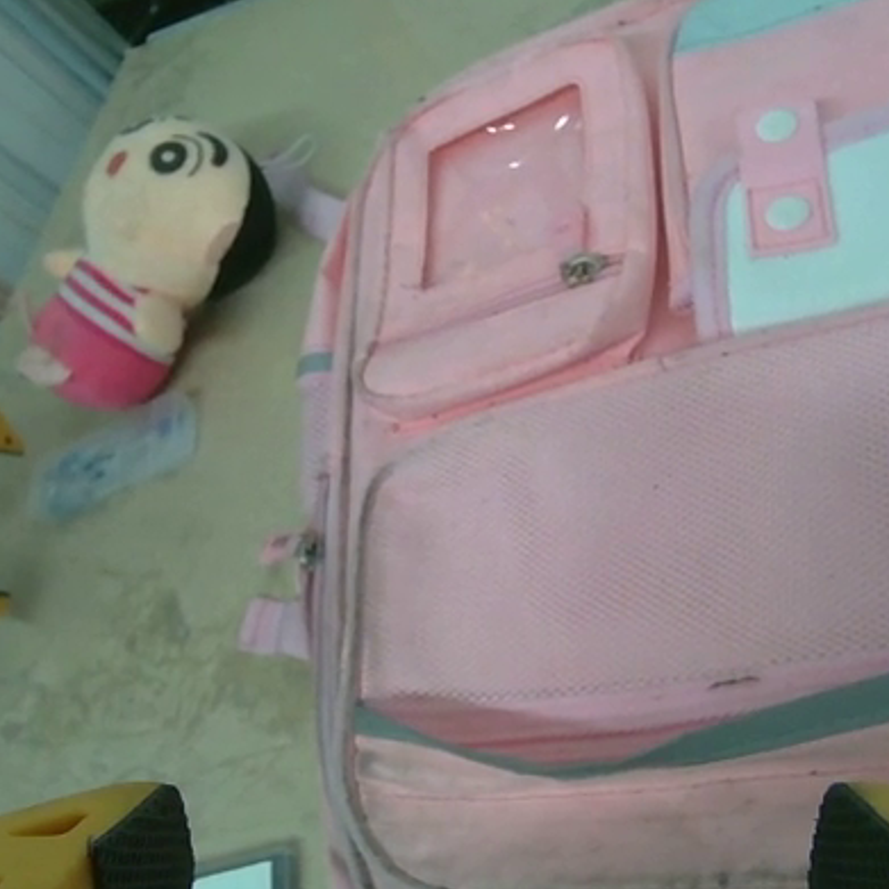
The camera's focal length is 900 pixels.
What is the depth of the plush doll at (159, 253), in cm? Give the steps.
True span ≈ 17.2 cm
Endpoints: (81, 404), (222, 134)
Span in pixels = √((222 - 81)² + (404 - 134)²) = 305 px
Distance = focal length · true span / span in pixels = 900 · 17.2 / 305 = 50.8 cm
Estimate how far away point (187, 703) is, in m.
0.43
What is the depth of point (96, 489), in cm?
53.8
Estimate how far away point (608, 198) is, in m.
0.31
